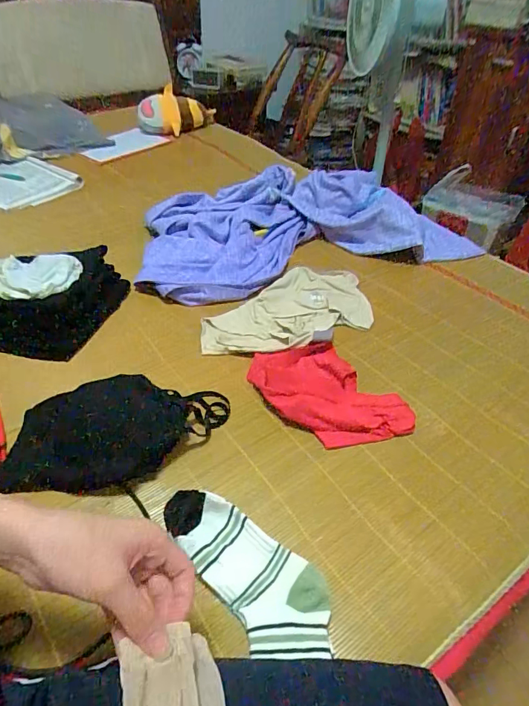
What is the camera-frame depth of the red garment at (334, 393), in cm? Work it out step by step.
Edge pixels: (252, 360), (414, 428)
Real size across the line of sight: about 25.0 cm
Apparent size = sqrt((414 - 252)^2 + (428 - 360)^2) = 176 px
Focal length: about 440 px
Depth = focal length * real size / apparent size = 440 * 25.0 / 176 = 62.5 cm
